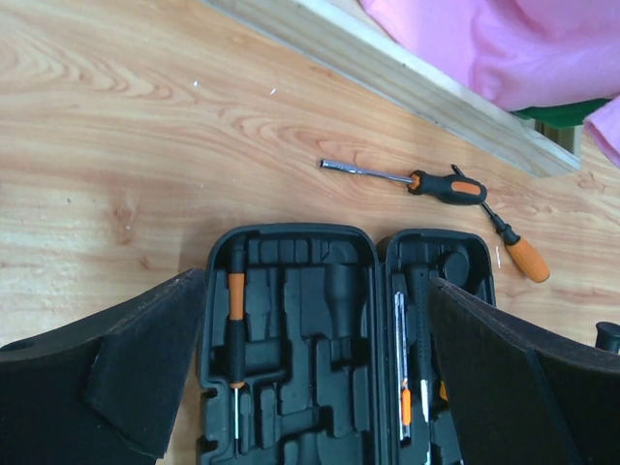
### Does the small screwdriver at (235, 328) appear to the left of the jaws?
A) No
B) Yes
B

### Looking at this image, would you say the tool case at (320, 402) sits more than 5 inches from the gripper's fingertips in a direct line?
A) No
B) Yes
B

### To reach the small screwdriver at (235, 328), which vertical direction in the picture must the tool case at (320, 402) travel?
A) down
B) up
B

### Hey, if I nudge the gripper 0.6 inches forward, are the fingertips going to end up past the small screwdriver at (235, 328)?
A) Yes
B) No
B

